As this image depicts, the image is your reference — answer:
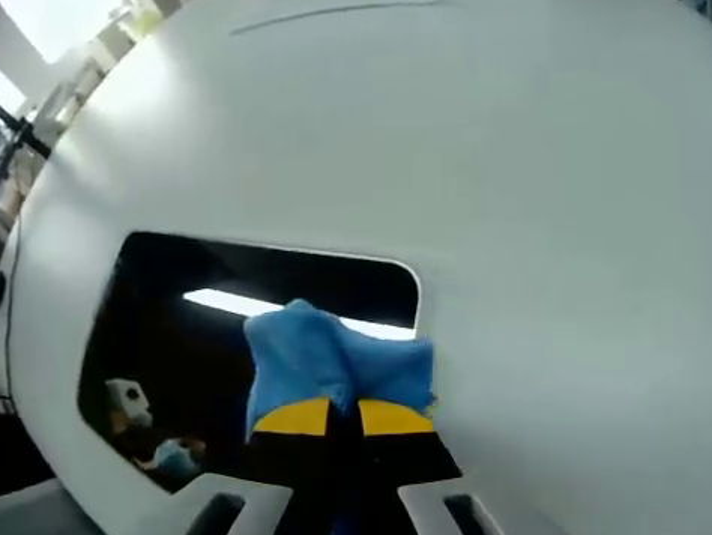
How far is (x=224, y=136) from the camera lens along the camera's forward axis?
9.21 inches

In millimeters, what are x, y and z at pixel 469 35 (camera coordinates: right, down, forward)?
(113, -216, 227)

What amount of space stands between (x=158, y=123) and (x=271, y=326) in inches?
12.00

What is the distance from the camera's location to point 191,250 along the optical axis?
0.19 meters

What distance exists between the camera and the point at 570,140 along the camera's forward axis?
164 millimetres

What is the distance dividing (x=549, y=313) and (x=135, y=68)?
734 millimetres

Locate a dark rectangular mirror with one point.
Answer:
[168, 325]

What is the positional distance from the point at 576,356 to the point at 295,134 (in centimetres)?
22.5

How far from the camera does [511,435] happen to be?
117 mm

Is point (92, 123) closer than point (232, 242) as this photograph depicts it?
No

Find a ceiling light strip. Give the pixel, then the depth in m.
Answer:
[229,301], 0.166 m

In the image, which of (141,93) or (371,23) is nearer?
(371,23)

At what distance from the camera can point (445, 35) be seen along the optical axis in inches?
9.13

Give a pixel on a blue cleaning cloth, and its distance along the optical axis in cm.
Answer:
(335,362), 11.6 cm

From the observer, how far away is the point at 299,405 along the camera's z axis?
0.10 m

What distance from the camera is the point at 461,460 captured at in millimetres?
118

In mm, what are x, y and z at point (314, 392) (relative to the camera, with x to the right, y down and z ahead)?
(-15, 47, 111)

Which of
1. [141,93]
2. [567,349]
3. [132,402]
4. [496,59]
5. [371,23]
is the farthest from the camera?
[141,93]

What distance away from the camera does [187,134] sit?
0.25m

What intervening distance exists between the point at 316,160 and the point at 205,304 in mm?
115
